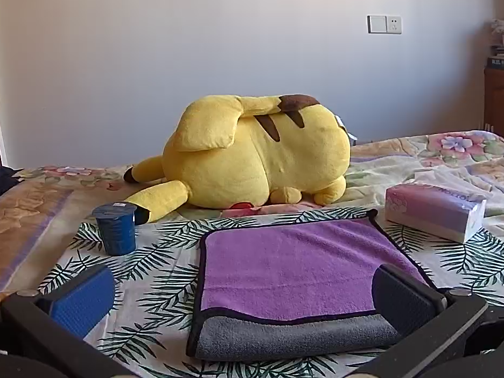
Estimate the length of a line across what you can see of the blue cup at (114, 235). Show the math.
Physical size: about 8.0 cm
Edge pixels: (114, 202), (114, 255)
Size in pixels = 255 - 202 = 53 px
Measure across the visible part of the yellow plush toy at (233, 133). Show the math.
Physical size: about 21.4 cm
Edge pixels: (230, 96), (241, 202)
Size in pixels = sqrt((241 - 230)^2 + (202 - 96)^2) = 107 px
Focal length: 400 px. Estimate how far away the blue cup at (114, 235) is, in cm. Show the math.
Depth = focal length * physical size / size in pixels = 400 * 8.0 / 53 = 60.4 cm
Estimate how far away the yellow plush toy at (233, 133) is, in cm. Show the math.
Depth = focal length * physical size / size in pixels = 400 * 21.4 / 107 = 80.0 cm
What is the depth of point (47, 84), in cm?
171.1
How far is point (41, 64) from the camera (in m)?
1.68
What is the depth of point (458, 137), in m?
1.09
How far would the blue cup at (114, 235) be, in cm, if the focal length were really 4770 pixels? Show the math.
Depth = focal length * physical size / size in pixels = 4770 * 8.0 / 53 = 720.0 cm
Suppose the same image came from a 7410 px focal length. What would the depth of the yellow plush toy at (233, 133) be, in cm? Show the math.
Depth = focal length * physical size / size in pixels = 7410 * 21.4 / 107 = 1482.0 cm
